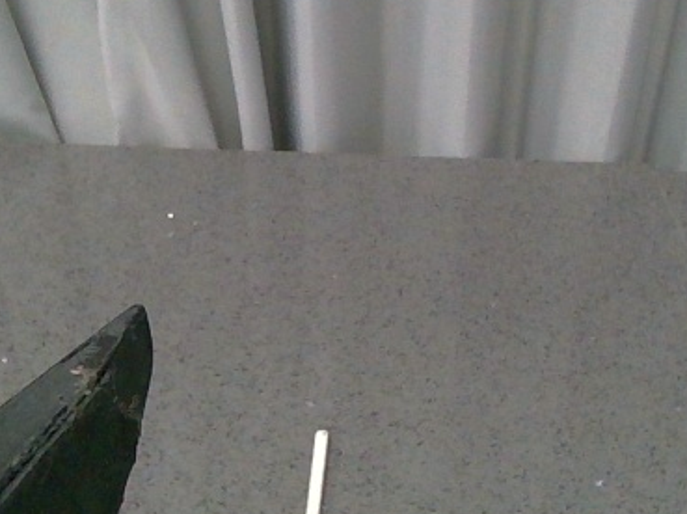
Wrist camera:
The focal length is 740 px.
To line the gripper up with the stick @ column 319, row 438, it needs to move 1.7 in to the left.
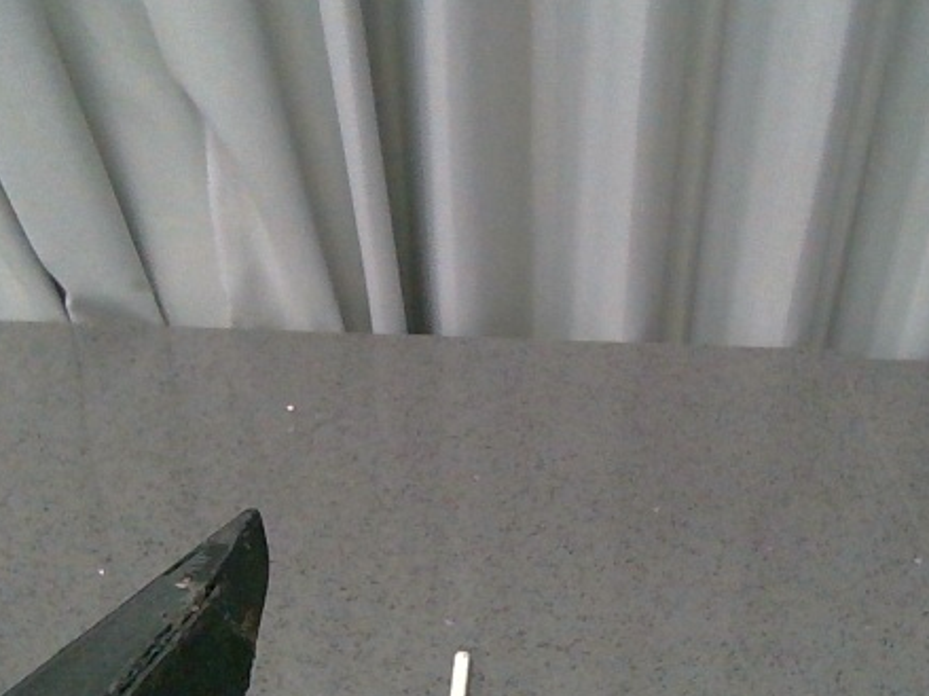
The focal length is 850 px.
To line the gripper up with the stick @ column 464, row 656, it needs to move 1.6 in to the left.
